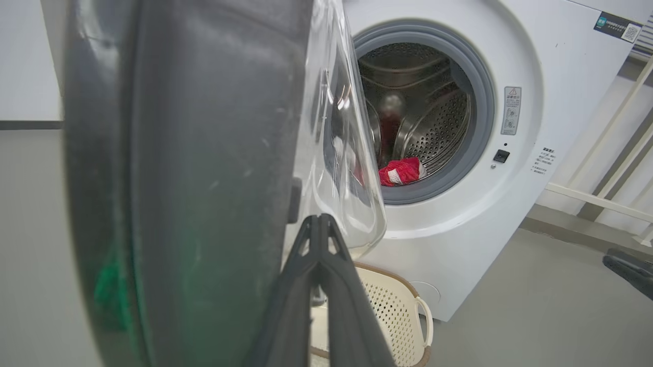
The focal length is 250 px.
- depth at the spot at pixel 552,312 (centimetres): 72.5
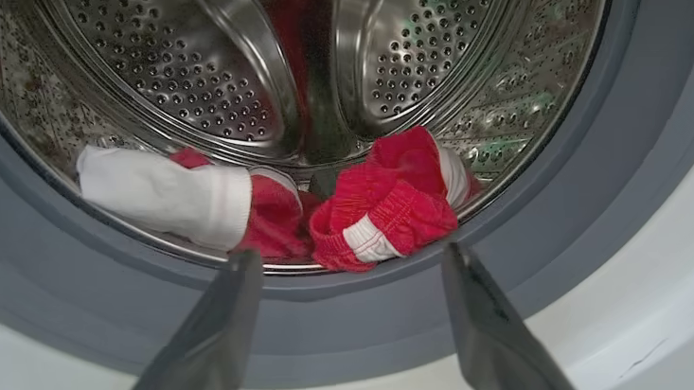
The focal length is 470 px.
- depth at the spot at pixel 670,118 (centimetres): 16.9
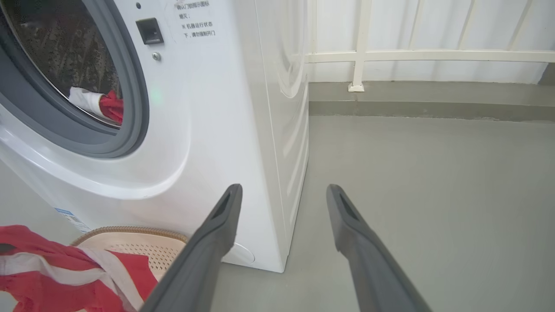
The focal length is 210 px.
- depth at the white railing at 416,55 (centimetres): 82.2
